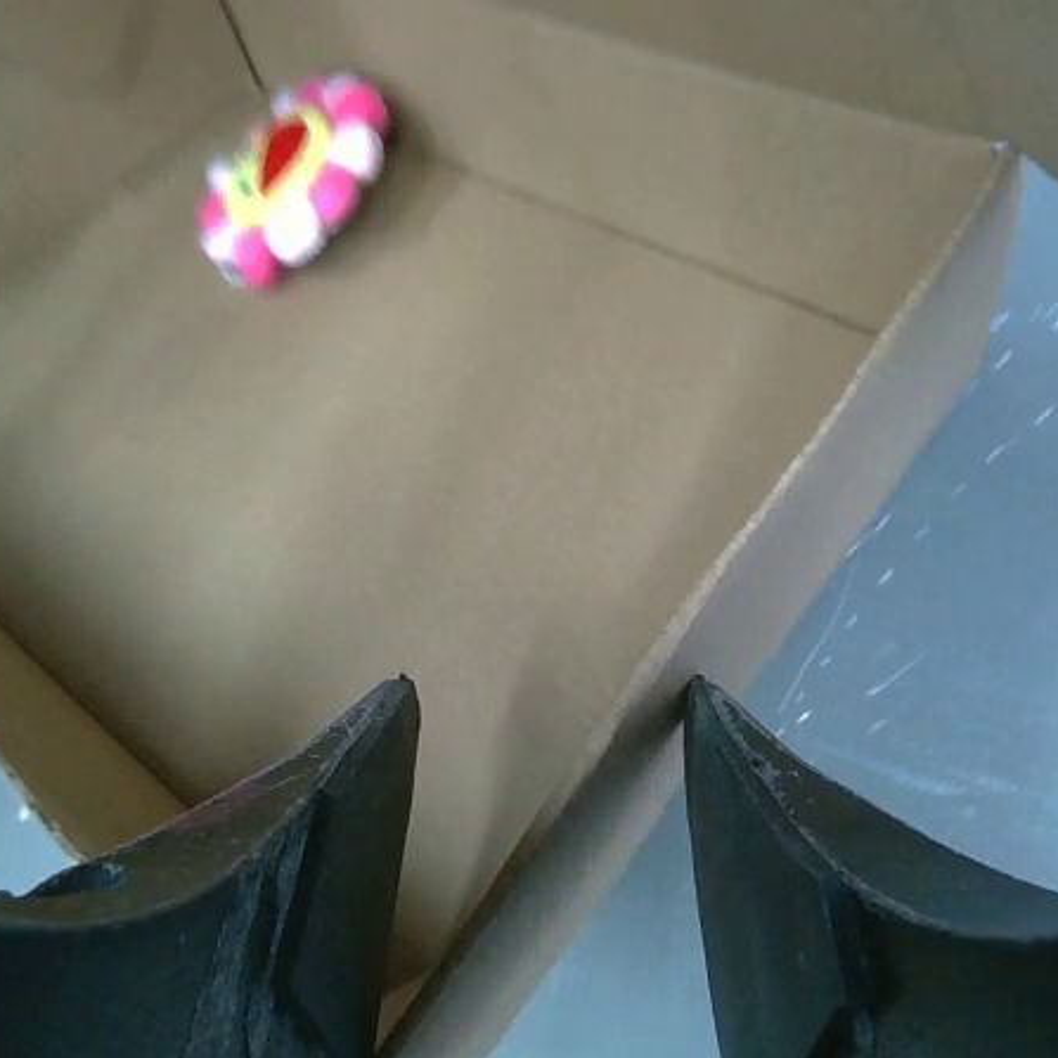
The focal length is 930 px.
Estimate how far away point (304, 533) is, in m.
0.255
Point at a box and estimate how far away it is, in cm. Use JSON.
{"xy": [538, 455], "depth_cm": 24.6}
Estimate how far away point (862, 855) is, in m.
0.082
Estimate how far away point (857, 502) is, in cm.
18.5
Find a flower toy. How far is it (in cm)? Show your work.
Position in the image: (292, 188)
Endpoints: (214, 261), (378, 90)
Apparent span = sqrt((378 - 214)^2 + (261 - 90)^2) = 237 px
Real span ≈ 7.1 cm
Depth = focal length * real span / apparent span = 930 * 7.1 / 237 = 27.9 cm
